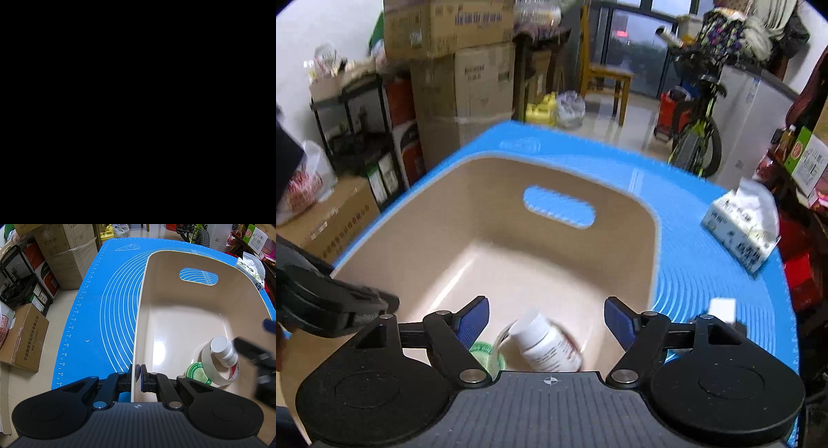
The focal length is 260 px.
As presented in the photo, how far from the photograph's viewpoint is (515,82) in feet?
3.516

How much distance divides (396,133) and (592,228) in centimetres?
101.3

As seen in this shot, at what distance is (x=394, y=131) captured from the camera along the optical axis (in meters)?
0.854

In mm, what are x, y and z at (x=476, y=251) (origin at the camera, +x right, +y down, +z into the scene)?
(-92, 11, 310)

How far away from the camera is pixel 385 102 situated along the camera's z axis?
29.01 inches

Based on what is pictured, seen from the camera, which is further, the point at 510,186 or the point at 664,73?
the point at 664,73

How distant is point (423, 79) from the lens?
73.6 centimetres

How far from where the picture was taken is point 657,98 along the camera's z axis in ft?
8.391

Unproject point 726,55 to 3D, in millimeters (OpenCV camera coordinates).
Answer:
(878, -935, 796)

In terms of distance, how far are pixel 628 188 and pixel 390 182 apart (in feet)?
3.304

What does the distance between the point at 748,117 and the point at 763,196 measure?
103.6cm

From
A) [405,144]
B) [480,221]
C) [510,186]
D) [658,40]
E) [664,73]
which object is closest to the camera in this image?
[510,186]

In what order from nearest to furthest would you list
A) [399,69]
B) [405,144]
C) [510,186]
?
[510,186] → [399,69] → [405,144]

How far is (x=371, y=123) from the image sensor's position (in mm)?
822

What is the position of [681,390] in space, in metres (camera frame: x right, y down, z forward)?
(0.030, 0.034, 0.047)

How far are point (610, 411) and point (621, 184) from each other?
1.450 feet

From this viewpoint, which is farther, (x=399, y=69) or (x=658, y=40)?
(x=658, y=40)

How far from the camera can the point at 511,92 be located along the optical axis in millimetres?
1052

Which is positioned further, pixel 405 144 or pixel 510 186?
pixel 405 144

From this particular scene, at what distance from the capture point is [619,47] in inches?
88.15

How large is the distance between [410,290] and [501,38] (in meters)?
1.043

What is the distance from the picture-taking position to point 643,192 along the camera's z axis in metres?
0.439

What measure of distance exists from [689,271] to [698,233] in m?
0.094
